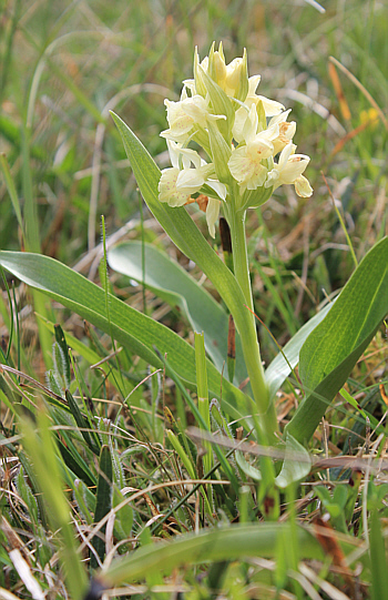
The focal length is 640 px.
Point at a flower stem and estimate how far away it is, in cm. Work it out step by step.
Position in the image: (252, 328)
Opposite edges: (232, 206), (267, 441)
Apparent span = √((267 − 232)² + (441 − 206)²) = 238 px
Actual span ≈ 8.4 cm
Distance from the camera = focal length × actual span / apparent span = 640 × 8.4 / 238 = 22.6 cm
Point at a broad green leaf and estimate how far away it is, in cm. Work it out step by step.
Position in the image: (195, 253)
Opposite edges: (113, 113), (271, 417)
Apparent span = √((271 − 113)² + (417 − 113)²) = 343 px
Actual span ≈ 11.9 cm
Distance from the camera = focal length × actual span / apparent span = 640 × 11.9 / 343 = 22.2 cm
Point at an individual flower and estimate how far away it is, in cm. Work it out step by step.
Position in the image: (190, 182)
Opposite edges: (167, 140), (217, 217)
Apparent span = √((217 − 167)² + (217 − 140)²) = 92 px
Actual span ≈ 3.1 cm
Distance from the camera = focal length × actual span / apparent span = 640 × 3.1 / 92 = 21.6 cm
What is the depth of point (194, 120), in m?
0.209
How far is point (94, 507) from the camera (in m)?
0.191
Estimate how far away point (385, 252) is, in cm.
19.9
